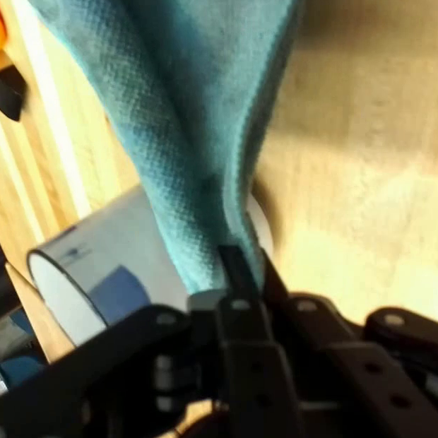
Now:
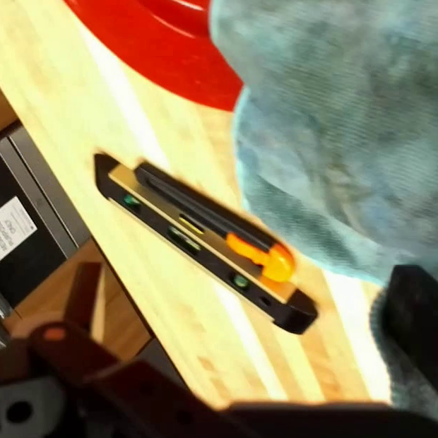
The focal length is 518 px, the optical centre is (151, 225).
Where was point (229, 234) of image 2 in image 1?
out of view
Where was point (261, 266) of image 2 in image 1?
out of view
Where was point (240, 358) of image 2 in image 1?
[1, 163]
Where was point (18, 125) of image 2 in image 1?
out of view
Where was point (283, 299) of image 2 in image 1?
out of view
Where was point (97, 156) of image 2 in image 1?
out of view
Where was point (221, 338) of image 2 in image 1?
out of view
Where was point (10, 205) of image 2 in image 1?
out of view
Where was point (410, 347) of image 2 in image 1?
on the gripper
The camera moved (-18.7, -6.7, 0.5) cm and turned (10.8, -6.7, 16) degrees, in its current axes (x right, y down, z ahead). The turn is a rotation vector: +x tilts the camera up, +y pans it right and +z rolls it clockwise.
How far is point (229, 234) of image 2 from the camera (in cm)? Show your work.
Match in image 1: out of view, so can't triangulate
Estimated depth ≈ 39.1 cm
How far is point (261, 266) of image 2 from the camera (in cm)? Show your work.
Match in image 1: out of view, so can't triangulate
Estimated depth ≈ 39.7 cm
